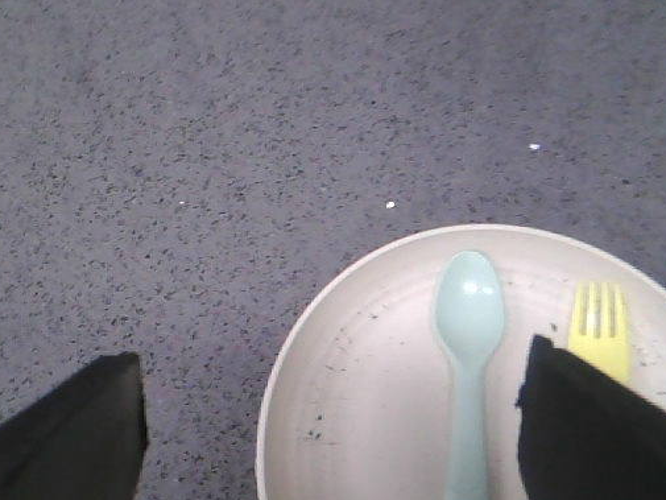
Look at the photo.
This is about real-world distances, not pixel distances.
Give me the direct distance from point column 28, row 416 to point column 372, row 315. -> 0.227 m
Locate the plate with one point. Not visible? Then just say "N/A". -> column 352, row 391
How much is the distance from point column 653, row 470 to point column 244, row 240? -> 0.272 m
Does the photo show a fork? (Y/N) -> Y
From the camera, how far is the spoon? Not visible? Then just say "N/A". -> 0.288 m
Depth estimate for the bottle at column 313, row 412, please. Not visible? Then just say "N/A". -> N/A
